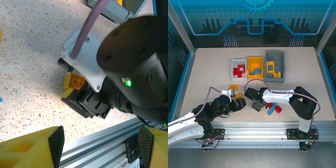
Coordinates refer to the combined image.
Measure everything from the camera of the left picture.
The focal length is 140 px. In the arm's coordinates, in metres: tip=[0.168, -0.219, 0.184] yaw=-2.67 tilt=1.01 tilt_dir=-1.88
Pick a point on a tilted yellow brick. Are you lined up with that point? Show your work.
Tilted yellow brick: pixel (76, 82)
Where the gripper would land if lowered vertically: (17, 118)
Error right in the picture ≈ 0.085 m
Error up in the picture ≈ 0.066 m
Picture right, in the arm's axes = (cos(yaw), sin(yaw)) = (cos(-2.67), sin(-2.67)) = (-0.891, -0.454)
Picture up, in the arm's axes = (-sin(yaw), cos(yaw)) = (0.454, -0.891)
Move = error right * picture right + error up * picture up = 0.085 * (-0.891, -0.454) + 0.066 * (0.454, -0.891) = (-0.046, -0.097) m
New position = tip + move = (0.168, -0.219) + (-0.046, -0.097) = (0.122, -0.316) m
Distance to move = sqrt((-0.046)^2 + (-0.097)^2) = 0.107 m
Lined up (within 0.02 m)? 0.107 >= 0.02, so no
